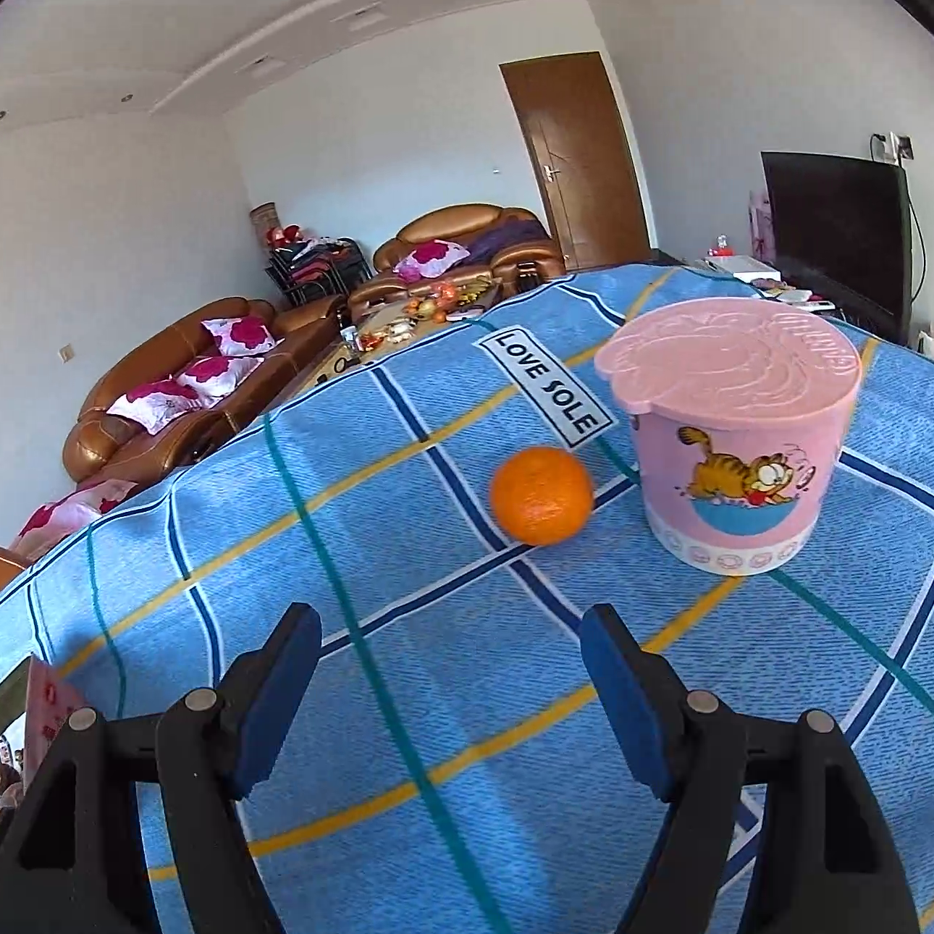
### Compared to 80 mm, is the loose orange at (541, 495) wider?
no

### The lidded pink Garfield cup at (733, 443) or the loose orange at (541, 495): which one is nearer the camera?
the lidded pink Garfield cup

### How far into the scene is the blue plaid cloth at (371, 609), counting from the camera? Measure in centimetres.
about 19.7 cm

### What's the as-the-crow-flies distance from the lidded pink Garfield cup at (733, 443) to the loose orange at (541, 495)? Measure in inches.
about 3.4 in

